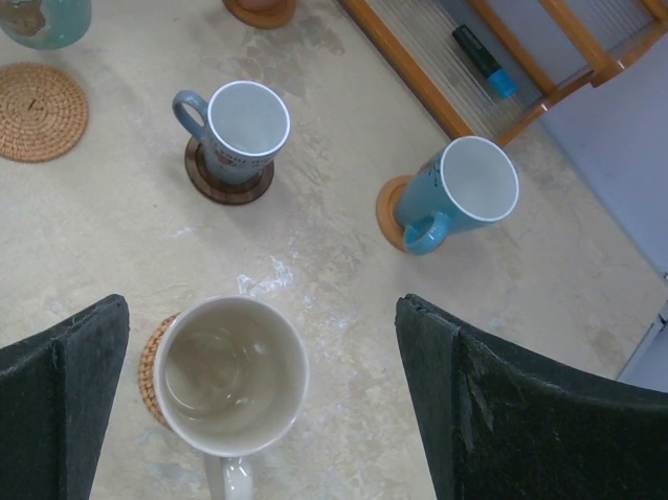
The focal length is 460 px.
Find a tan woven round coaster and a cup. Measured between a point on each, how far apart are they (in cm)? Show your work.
Tan woven round coaster: at (28, 110), depth ≈ 40.7 cm
Cup: at (231, 358), depth ≈ 39.2 cm
Gap across the image ≈ 28.7 cm
Depth gap = 40.7 − 39.2 = 1.5 cm
Straight-line distance = √(gap across the image² + depth gap²) = √(28.7² + 1.5²) = 28.7 cm
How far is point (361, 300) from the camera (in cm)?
45.9
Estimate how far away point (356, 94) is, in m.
0.522
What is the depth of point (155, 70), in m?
0.458
